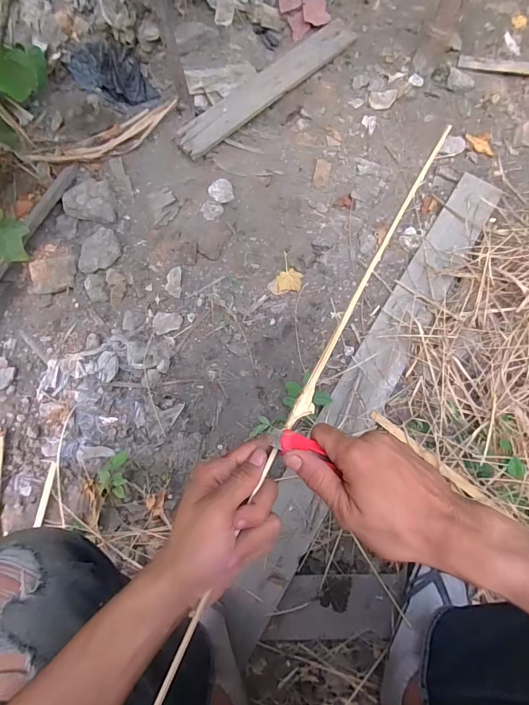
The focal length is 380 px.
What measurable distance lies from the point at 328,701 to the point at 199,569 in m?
0.57

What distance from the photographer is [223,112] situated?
3.197 ft

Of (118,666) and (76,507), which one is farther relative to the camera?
(76,507)

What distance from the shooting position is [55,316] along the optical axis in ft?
3.05

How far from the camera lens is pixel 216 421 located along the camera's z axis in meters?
0.83

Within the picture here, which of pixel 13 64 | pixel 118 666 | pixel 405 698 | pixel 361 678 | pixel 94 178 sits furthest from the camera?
pixel 94 178

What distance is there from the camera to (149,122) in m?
1.00

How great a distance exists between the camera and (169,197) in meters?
0.96

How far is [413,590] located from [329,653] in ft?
0.60

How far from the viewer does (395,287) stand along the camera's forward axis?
0.88 metres

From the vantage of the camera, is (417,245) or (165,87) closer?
(417,245)

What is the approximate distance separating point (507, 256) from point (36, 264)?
3.664ft

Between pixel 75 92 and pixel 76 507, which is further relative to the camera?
pixel 75 92

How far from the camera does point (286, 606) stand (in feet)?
2.19

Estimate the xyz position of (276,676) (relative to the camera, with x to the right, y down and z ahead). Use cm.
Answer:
(2.0, 54.5, 63.6)

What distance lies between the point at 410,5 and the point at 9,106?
3.593 ft

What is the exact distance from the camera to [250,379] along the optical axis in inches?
33.79

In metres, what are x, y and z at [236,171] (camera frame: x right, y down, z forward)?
(-0.072, -0.462, 0.967)

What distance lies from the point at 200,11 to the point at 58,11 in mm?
366

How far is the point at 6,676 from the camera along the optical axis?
0.972 ft

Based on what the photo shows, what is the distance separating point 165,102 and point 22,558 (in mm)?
1086

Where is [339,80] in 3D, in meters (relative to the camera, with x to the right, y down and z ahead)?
(0.202, -0.731, 1.018)

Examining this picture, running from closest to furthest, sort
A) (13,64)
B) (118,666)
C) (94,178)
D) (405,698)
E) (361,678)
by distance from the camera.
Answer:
(118,666), (405,698), (361,678), (13,64), (94,178)
